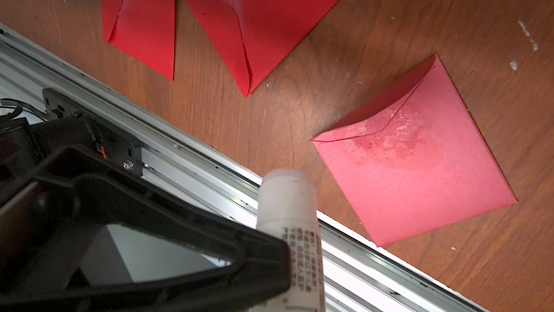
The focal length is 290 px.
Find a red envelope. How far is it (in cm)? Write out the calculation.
Location: (405, 153)
Edges: (349, 201), (476, 127)
Span in the image = √((476 − 349)² + (201 − 127)²) = 147 px
True span ≈ 10.4 cm
Distance = focal length × true span / span in the image = 290 × 10.4 / 147 = 20.5 cm
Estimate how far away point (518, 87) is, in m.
0.166
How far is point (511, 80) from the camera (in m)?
0.166
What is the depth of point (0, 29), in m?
0.447
